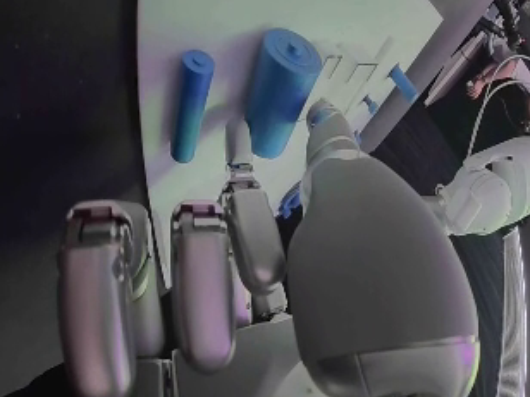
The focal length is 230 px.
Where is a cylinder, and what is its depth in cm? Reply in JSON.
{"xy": [288, 66], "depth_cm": 10.3}
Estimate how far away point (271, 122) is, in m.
0.127
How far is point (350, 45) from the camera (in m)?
0.171
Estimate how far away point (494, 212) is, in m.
0.268
